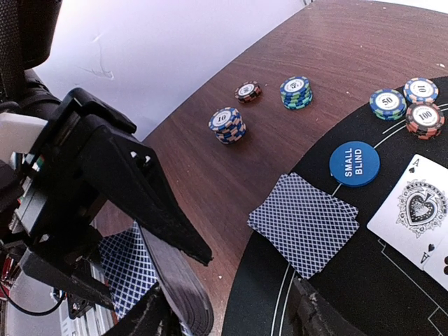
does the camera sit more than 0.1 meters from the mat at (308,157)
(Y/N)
Y
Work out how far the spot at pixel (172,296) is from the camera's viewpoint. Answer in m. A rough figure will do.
0.08 meters
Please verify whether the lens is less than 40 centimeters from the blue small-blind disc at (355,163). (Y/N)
Y
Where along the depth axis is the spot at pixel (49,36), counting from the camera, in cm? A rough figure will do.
10 centimeters
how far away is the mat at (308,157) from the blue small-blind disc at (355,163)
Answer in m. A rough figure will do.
0.05 meters
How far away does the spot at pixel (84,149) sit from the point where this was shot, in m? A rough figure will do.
0.09 meters
